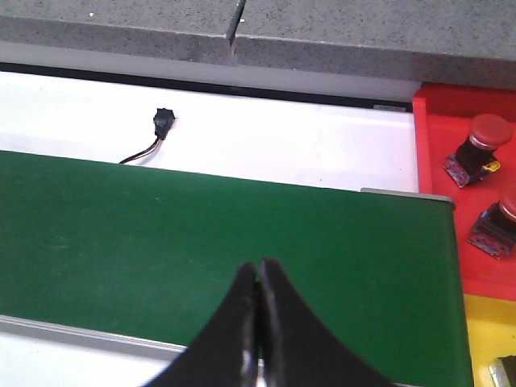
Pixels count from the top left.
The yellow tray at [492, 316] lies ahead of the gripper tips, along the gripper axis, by 18.4 cm.
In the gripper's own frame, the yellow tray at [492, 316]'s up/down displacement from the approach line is 15.4 cm down.
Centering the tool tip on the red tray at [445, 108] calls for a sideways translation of 21.7 cm right.
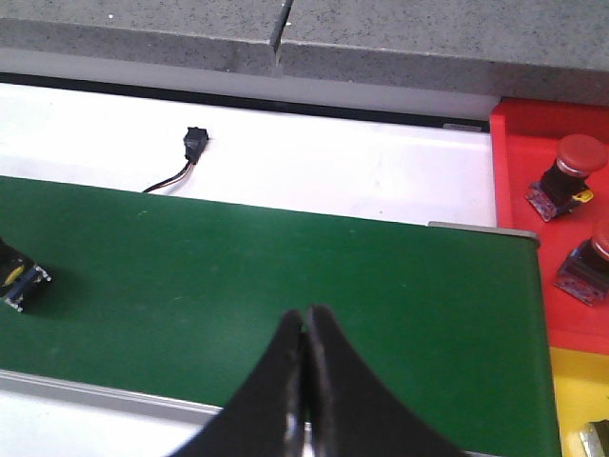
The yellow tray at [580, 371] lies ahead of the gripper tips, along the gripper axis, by 18.3 cm.
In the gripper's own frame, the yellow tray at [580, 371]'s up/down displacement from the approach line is 15.2 cm down.
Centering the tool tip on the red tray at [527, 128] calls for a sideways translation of 21.9 cm right.
